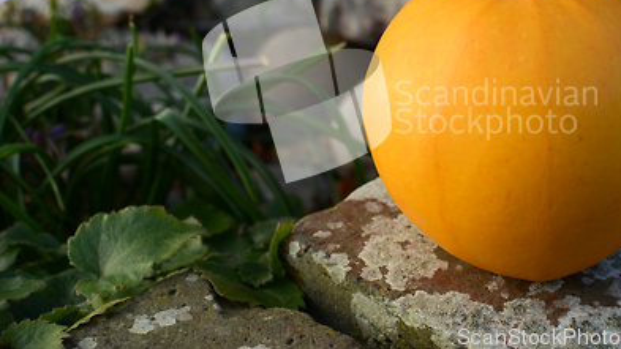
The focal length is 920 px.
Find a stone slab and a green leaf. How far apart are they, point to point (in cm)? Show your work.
Stone slab: pixel (201, 322), depth ≈ 42.3 cm
Green leaf: pixel (125, 247), depth ≈ 43.4 cm
Difference in the image plane ≈ 5.1 cm
Depth difference = 43.4 − 42.3 = 1.1 cm
Straight-line distance = √(difference in the image plane² + depth difference²) = √(5.1² + 1.1²) = 5.2 cm
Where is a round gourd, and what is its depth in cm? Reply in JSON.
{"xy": [523, 111], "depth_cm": 37.7}
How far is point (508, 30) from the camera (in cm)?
38.4
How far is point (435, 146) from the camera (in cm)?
38.9
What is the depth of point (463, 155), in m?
0.39
